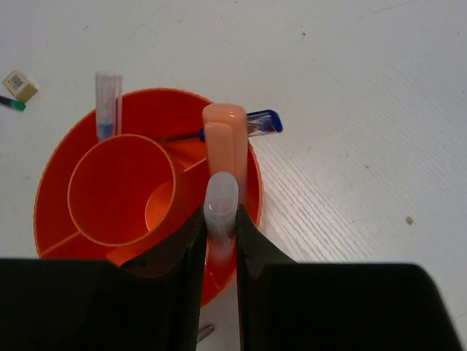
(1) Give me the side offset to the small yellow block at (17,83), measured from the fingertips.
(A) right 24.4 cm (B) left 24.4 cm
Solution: B
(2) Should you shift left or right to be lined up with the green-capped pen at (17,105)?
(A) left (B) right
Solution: A
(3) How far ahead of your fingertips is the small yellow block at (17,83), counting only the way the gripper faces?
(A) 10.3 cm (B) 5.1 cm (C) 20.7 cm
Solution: C
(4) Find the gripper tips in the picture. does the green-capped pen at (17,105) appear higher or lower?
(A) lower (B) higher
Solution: B
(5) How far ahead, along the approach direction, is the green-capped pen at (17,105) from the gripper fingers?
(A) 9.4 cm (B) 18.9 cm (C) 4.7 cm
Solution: B
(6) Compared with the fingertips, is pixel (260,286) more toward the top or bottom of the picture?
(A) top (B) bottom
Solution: B
